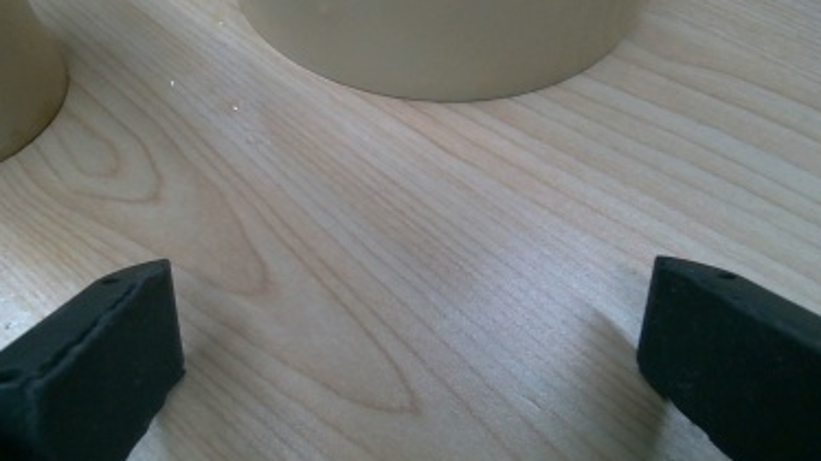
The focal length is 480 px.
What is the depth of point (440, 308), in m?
0.101
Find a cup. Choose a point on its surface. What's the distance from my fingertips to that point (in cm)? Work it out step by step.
Where the fingertips would meet: at (405, 275), depth ≈ 11.2 cm
Cup: at (411, 36), depth ≈ 11.0 cm
Forward = object depth − fingertip depth = 11.0 − 11.2 = -0.2 cm
Right of the fingertips ≈ 0.1 cm
Down from the fingertips ≈ -5.5 cm
Distance = √(forward² + right² + down²) = √((-0.2)² + 0.1² + (-5.5)²) = 5.5 cm
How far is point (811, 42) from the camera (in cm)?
13.8
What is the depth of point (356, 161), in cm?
11.8
